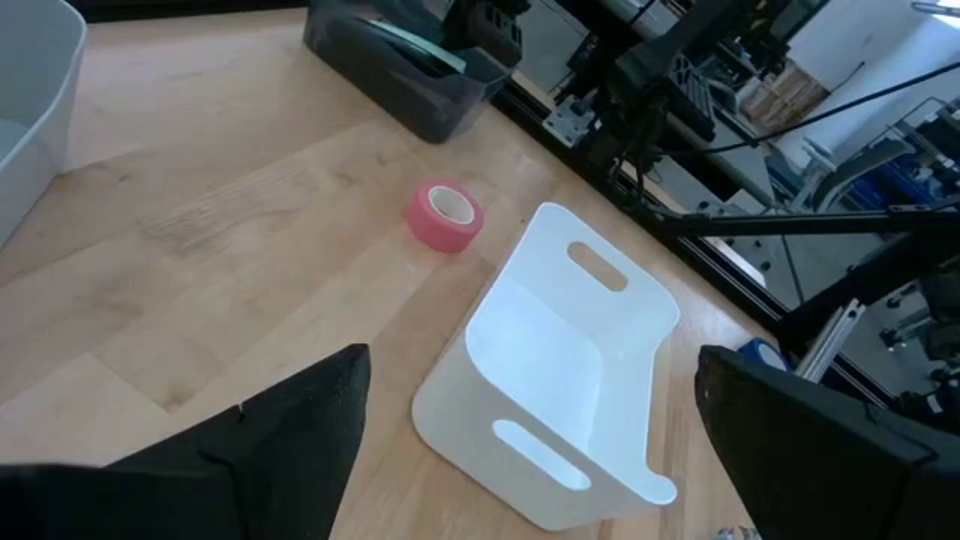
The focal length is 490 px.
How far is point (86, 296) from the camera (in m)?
0.231
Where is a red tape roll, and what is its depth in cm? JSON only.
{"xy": [444, 212], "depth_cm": 40.9}
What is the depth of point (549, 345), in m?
0.391
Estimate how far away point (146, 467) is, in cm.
5.7
